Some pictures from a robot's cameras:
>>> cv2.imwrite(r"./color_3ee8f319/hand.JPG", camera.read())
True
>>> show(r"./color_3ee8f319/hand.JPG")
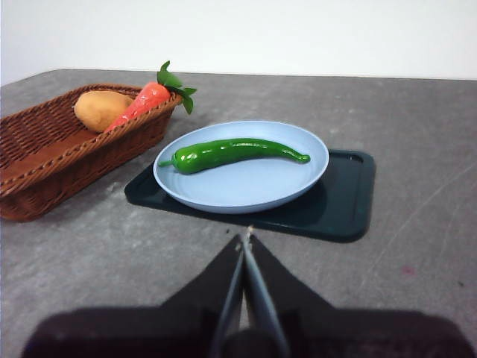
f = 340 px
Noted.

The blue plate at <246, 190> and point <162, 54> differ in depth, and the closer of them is the blue plate at <246, 190>.
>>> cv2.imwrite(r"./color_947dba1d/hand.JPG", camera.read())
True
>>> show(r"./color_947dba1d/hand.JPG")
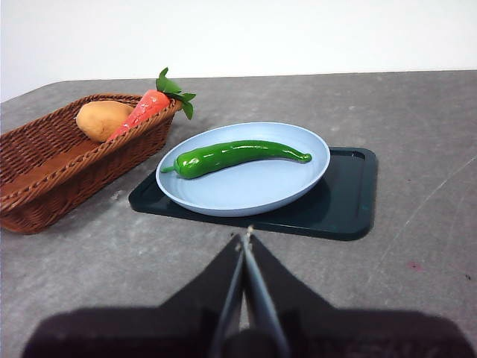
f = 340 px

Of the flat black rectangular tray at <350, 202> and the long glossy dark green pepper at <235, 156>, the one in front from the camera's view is the flat black rectangular tray.
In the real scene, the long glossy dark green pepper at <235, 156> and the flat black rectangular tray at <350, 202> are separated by 14.6 cm, point to point.
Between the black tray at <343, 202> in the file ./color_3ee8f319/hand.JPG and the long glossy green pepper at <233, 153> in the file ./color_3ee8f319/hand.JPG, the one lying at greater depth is the long glossy green pepper.
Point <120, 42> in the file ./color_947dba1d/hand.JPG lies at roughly 82.8 cm from the camera.
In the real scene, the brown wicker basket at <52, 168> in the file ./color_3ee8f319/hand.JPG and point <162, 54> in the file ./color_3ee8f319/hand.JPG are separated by 56.9 cm, point to point.
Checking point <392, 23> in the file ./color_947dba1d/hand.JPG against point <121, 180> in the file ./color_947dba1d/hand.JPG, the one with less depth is point <121, 180> in the file ./color_947dba1d/hand.JPG.
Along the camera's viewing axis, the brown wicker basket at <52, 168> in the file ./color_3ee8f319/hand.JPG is 33.0 cm out.
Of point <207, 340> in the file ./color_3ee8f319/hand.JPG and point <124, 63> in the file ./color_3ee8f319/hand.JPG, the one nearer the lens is point <207, 340> in the file ./color_3ee8f319/hand.JPG.
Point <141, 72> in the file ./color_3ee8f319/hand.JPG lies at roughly 85.7 cm from the camera.
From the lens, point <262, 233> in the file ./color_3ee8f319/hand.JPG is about 32.0 cm away.
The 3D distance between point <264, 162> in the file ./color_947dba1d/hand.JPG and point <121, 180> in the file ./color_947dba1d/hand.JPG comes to 18.9 cm.
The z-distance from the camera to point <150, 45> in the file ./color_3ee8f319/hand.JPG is 81.6 cm.
